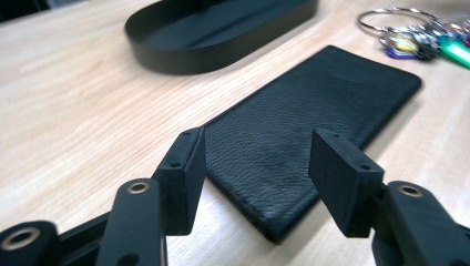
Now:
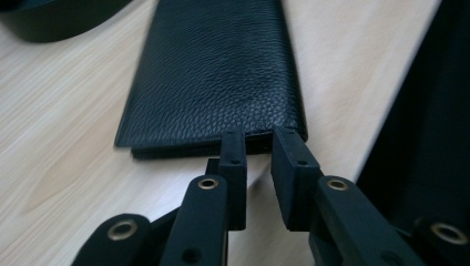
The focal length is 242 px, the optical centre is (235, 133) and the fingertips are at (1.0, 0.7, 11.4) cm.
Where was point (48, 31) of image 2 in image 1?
[168, 67]
